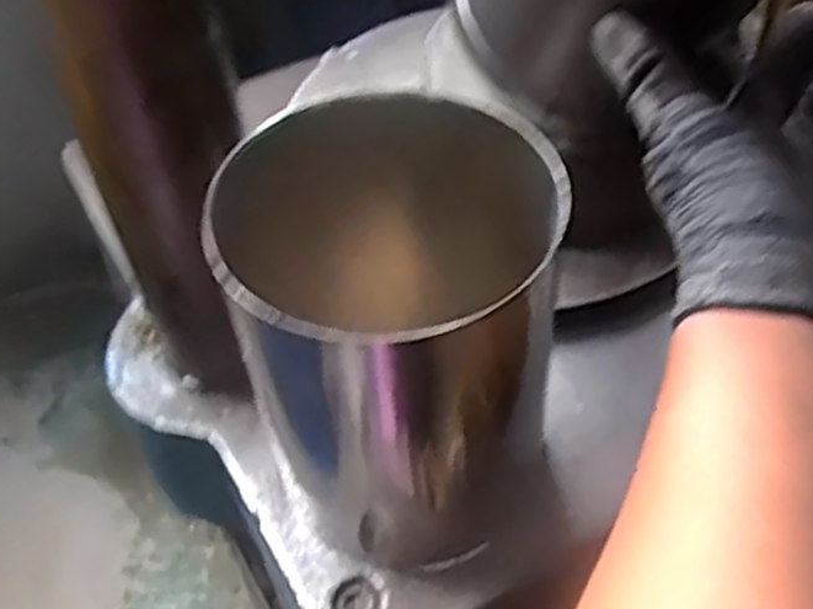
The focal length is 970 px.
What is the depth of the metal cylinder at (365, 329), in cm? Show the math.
Endpoints: (392, 91), (395, 570)
True span ≈ 19.6 cm
Apparent span = √((395 − 392)² + (570 − 91)²) = 479 px
Depth = focal length × true span ÷ apparent span = 970 × 19.6 ÷ 479 = 39.7 cm
